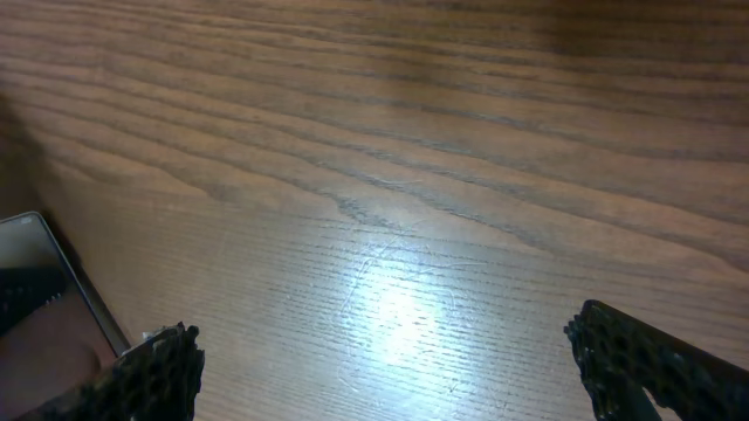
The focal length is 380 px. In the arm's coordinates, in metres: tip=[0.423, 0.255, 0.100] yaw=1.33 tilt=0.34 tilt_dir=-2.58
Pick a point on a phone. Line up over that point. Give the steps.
Phone: at (63, 340)
Spot straight below the gripper: (423, 239)
Gap right in the picture ≈ -0.241 m
Gap up in the picture ≈ -0.087 m
Picture right, in the arm's axes = (cos(yaw), sin(yaw)) = (cos(1.33), sin(1.33)) = (0.238, 0.971)
Picture up, in the arm's axes = (-sin(yaw), cos(yaw)) = (-0.971, 0.238)
Move = gap right · picture right + gap up · picture up = -0.241 · (0.238, 0.971) + (-0.087) · (-0.971, 0.238) = (0.027, -0.255) m
New position = tip + move = (0.423, 0.255) + (0.027, -0.255) = (0.450, 0.000) m
Distance to move = √(0.027² + (-0.255)²) = 0.256 m
Lined up before the move (within 0.02 m)? 0.256 ≥ 0.02, so no
